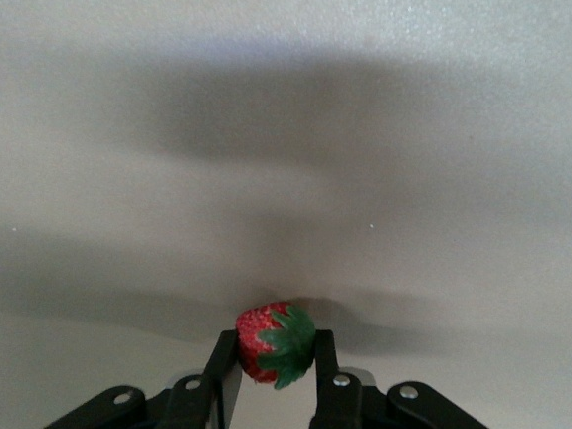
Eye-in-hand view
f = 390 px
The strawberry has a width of 2.7 cm.
